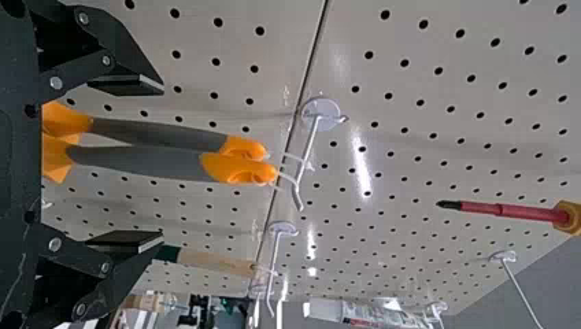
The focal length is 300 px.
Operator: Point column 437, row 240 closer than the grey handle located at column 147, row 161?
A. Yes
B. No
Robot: B
